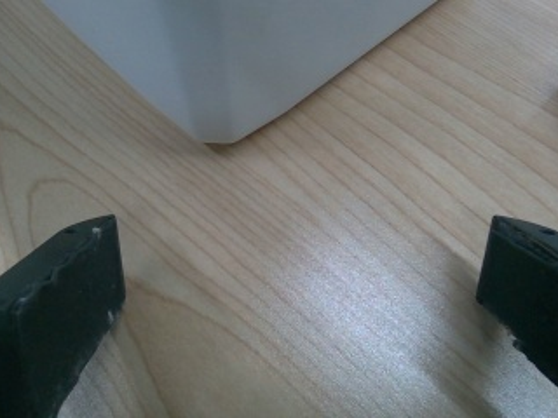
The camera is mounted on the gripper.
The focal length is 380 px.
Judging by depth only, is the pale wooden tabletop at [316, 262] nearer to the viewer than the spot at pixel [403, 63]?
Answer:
yes
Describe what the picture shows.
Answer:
The corner of a pale grey-white object rests on a light wood-grain surface, with two dark gripper fingers at the left and right edges.
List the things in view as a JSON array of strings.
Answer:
["light wood-grain surface", "pale grey-white object with a flattened corner", "left dark gripper finger", "right dark gripper finger"]
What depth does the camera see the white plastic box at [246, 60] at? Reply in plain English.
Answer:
About 89 millimetres.
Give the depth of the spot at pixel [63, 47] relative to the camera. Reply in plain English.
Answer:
138 millimetres from the camera.
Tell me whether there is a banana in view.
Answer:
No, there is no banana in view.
